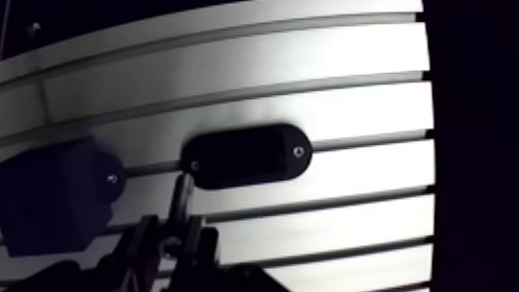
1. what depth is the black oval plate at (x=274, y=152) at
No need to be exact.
30 cm
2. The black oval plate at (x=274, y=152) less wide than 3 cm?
no
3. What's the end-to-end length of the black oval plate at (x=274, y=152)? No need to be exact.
10 cm
